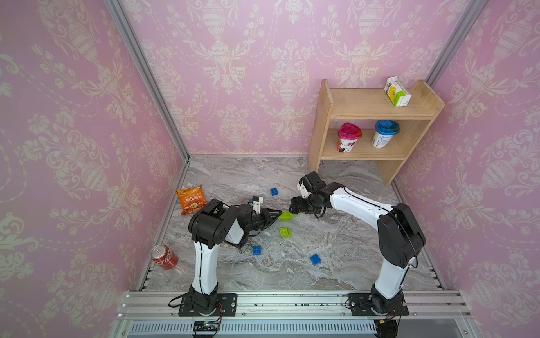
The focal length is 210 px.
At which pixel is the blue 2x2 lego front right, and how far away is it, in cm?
(315, 259), 83.8 cm
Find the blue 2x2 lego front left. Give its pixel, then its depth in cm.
(257, 251), 86.2 cm
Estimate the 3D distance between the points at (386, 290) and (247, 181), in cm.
75.1
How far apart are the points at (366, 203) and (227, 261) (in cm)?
59.8
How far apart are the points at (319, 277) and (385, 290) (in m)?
0.252
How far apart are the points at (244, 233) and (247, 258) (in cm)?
14.9
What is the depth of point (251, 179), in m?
1.121
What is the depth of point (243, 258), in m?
0.861
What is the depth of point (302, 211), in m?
0.816
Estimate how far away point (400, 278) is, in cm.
56.9
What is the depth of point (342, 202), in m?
0.620
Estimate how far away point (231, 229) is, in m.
0.675
